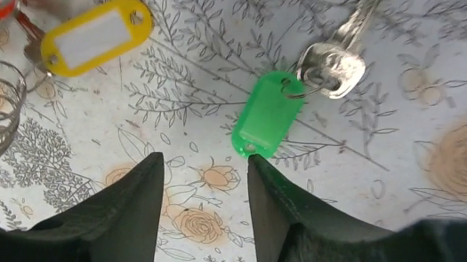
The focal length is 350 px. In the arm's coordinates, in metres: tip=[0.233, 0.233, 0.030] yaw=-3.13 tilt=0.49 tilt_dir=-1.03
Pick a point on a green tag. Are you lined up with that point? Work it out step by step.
Green tag: at (268, 113)
Going straight down, the gripper lands at: (218, 134)
Error right in the image ~ 0.024 m
Error up in the image ~ 0.017 m
Image right, in the arm's axes = (cos(yaw), sin(yaw)) = (cos(-3.13), sin(-3.13)) = (-1.000, -0.012)
Image up, in the arm's axes = (-sin(yaw), cos(yaw)) = (0.012, -1.000)
Move = error right * image right + error up * image up = 0.024 * (-1.000, -0.012) + 0.017 * (0.012, -1.000) = (-0.024, -0.017) m
New position = tip + move = (0.233, 0.233) + (-0.024, -0.017) = (0.209, 0.216) m
Distance to move = sqrt((-0.024)**2 + (-0.017)**2) = 0.029 m
Lined up (within 0.02 m)? 0.029 >= 0.02, so no
